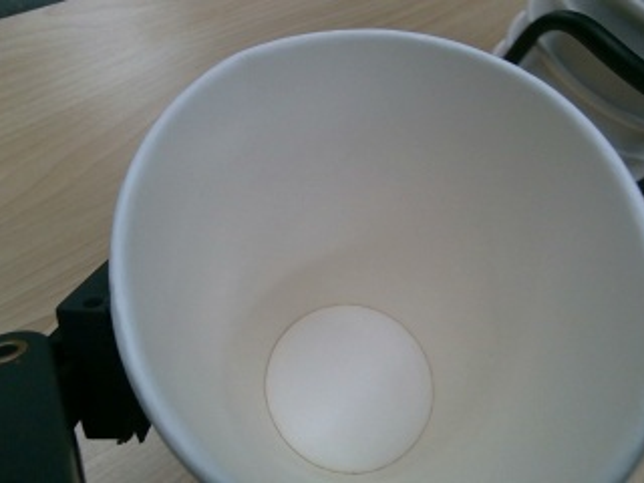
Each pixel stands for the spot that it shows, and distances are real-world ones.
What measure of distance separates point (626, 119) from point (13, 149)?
27.1 centimetres

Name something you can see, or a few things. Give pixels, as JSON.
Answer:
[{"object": "empty cup", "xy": [391, 250]}]

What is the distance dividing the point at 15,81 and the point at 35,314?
0.471 feet

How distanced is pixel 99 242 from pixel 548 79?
20.3 cm

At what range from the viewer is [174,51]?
275 millimetres

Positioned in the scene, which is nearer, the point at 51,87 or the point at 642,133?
the point at 642,133

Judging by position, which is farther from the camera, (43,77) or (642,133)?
(43,77)

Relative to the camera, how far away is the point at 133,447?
171 millimetres

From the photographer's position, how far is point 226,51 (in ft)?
0.931

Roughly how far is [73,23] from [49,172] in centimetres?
11.7

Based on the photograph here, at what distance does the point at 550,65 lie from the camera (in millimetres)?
152

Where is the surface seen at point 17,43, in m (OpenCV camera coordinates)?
(-0.182, -0.119, 0.256)

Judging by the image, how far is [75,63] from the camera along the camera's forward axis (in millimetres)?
257

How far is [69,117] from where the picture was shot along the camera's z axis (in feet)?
0.780

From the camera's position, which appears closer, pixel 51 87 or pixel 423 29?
pixel 51 87

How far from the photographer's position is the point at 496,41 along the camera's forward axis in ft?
1.125

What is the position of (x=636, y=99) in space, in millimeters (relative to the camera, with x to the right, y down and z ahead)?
(98, -44, 137)

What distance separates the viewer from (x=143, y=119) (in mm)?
246
